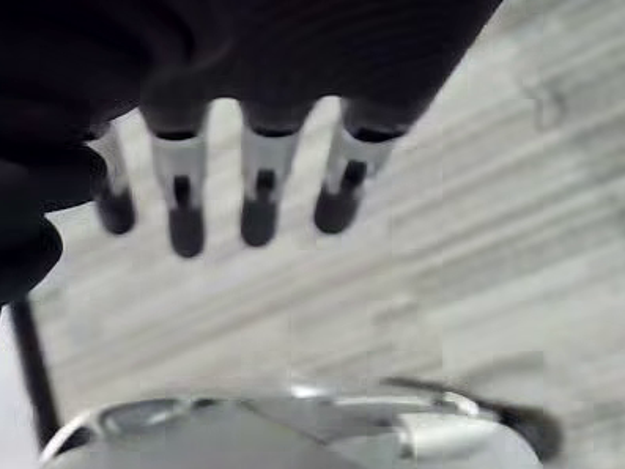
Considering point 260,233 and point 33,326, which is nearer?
point 260,233

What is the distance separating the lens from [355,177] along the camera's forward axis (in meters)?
0.180

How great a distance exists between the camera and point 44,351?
69.5 centimetres

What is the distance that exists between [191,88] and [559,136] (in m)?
0.623

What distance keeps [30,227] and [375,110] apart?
80 mm

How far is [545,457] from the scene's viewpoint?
0.539 metres

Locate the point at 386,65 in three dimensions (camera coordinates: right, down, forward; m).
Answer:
(0.013, -0.031, 0.096)

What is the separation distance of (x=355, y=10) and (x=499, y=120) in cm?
62.6

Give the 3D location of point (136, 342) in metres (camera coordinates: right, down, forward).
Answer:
(-0.264, 0.161, 0.676)

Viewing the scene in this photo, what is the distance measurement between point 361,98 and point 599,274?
1.833 feet

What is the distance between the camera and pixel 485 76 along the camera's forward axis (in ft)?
2.194

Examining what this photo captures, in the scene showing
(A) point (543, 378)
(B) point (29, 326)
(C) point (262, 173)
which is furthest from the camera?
(B) point (29, 326)

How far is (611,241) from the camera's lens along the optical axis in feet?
1.922

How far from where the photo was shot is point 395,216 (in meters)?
0.641

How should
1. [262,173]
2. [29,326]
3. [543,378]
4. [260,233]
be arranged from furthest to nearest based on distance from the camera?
[29,326], [543,378], [260,233], [262,173]

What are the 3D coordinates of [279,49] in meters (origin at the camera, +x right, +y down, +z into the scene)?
(-0.006, -0.032, 0.087)

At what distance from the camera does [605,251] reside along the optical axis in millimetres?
584

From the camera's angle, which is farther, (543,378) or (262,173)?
(543,378)

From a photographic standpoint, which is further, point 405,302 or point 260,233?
point 405,302

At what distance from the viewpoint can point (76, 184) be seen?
6.9 cm

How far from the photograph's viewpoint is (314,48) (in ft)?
0.287

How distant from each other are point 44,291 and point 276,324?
0.410 meters

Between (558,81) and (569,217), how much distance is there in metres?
0.169
